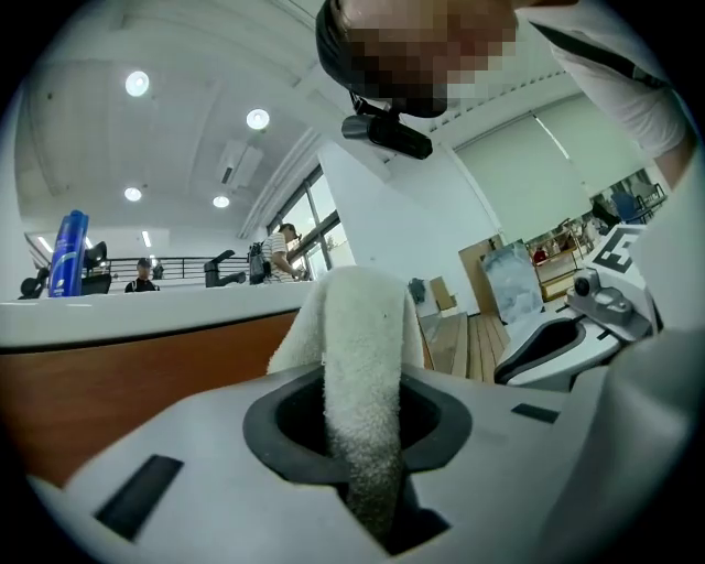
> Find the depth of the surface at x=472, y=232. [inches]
~82.7 inches
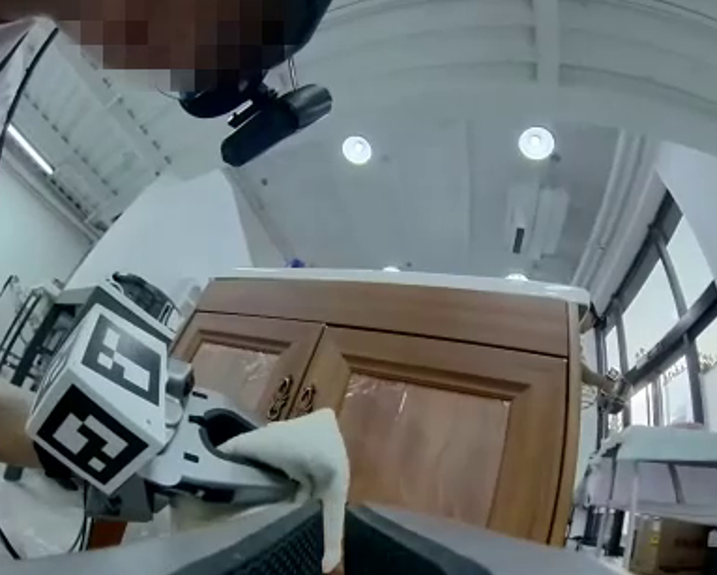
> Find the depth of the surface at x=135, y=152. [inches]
~119.6 inches
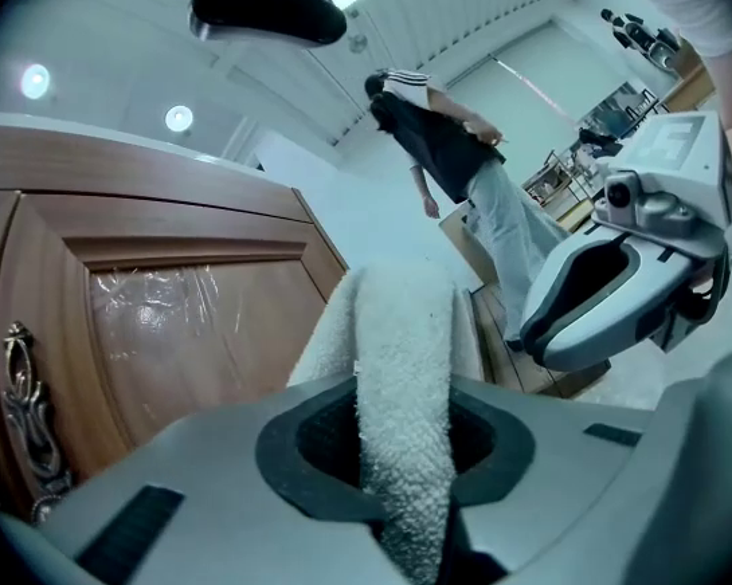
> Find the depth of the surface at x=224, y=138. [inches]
~138.1 inches
